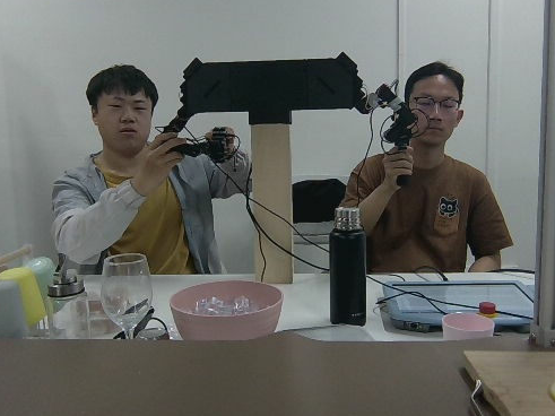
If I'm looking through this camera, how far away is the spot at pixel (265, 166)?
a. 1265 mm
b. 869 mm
a.
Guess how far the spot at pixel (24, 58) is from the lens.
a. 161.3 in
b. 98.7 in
b.
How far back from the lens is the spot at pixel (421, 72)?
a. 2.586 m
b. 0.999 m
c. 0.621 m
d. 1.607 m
d.
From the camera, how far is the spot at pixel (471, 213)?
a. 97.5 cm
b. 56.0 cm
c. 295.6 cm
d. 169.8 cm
d.
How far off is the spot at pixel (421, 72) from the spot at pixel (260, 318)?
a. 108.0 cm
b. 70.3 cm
a.
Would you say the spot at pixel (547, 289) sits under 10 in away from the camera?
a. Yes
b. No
b.
